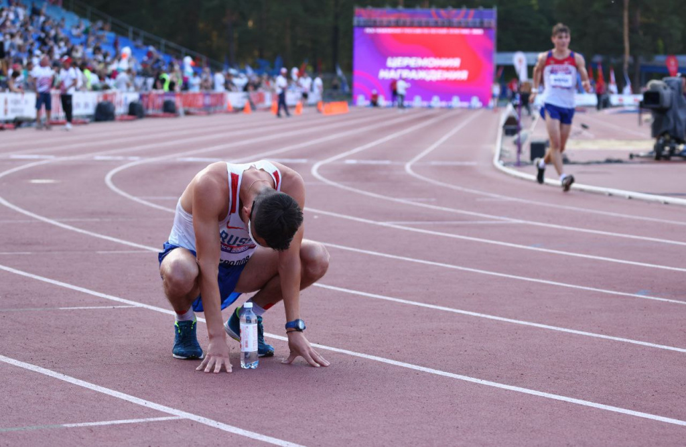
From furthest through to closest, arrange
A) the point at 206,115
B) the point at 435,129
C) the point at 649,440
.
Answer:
the point at 206,115 > the point at 435,129 > the point at 649,440

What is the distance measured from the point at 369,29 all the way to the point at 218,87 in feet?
56.2

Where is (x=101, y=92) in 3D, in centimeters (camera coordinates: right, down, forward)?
(-872, -474, 3659)

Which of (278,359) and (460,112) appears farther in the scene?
(460,112)

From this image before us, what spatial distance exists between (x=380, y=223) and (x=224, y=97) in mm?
39456

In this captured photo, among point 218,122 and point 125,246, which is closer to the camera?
point 125,246

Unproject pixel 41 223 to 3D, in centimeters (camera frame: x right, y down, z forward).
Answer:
(-347, 0, 1167)

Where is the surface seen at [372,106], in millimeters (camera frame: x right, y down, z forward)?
(1948, -7661, 66188)

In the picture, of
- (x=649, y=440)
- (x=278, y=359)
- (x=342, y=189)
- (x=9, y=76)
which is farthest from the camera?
(x=9, y=76)

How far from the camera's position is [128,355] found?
5953 mm

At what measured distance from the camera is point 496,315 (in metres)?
7.21

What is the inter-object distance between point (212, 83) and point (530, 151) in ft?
119

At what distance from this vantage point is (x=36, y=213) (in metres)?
12.5

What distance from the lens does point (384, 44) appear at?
217ft

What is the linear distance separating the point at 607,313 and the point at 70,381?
390cm

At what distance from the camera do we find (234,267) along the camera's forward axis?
5.73 m

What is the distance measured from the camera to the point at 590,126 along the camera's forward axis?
132 ft

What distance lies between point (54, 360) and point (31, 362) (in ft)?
0.44

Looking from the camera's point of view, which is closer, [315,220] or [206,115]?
[315,220]

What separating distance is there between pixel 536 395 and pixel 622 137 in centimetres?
2729

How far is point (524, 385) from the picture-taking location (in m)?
5.41

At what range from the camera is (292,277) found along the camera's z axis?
5574mm

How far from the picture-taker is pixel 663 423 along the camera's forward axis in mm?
4746
